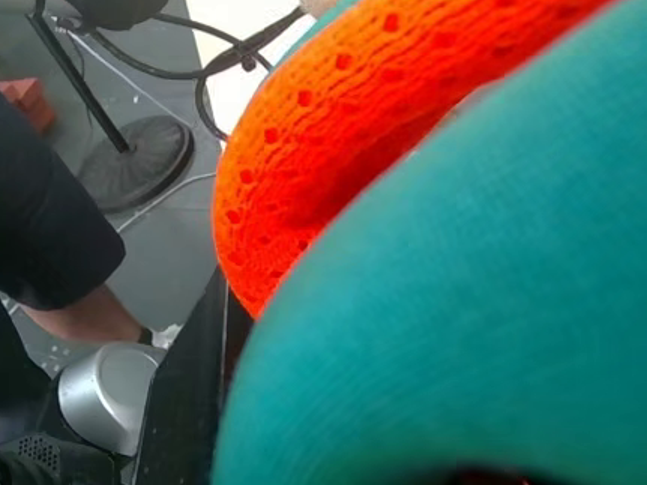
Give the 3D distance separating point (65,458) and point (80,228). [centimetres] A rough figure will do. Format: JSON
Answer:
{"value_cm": 44}
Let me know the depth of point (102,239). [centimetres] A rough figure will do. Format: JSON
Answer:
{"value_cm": 77}
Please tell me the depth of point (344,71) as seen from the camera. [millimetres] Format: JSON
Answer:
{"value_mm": 56}
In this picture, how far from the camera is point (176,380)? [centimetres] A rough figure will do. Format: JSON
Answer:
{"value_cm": 6}
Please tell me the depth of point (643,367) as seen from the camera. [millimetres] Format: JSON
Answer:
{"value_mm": 50}
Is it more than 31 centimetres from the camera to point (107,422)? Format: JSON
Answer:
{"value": true}
